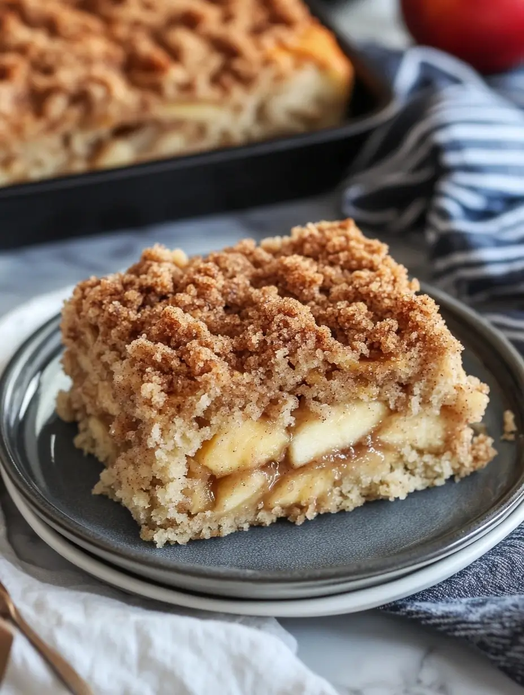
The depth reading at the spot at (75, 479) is 33.1 centimetres.
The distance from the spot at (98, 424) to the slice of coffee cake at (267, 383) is 5.2 centimetres.
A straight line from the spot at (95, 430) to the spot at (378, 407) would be 7.4 centimetres long.
